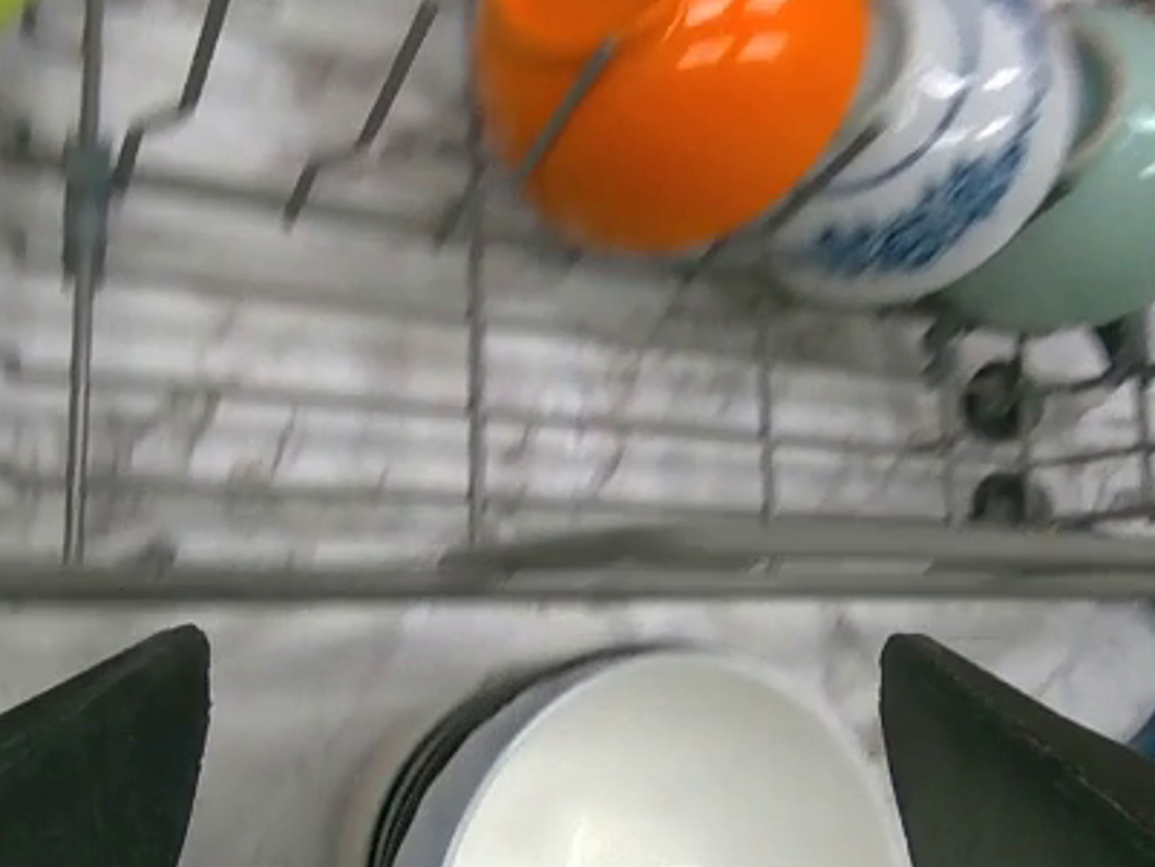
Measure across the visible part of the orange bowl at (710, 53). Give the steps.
Actual size ≈ 10.3 cm
Edges: (479, 21), (858, 75)
Size in the image = √((858 - 479)² + (75 - 21)²) = 383 px
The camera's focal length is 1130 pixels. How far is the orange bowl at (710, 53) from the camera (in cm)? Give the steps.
Distance from the camera = focal length · actual size / size in the image = 1130 · 10.3 / 383 = 30.4 cm
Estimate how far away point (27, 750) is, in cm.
10.1
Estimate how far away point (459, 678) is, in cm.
35.8
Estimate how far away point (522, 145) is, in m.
0.313
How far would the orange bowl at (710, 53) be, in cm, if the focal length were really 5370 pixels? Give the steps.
Distance from the camera = focal length · actual size / size in the image = 5370 · 10.3 / 383 = 144.4 cm
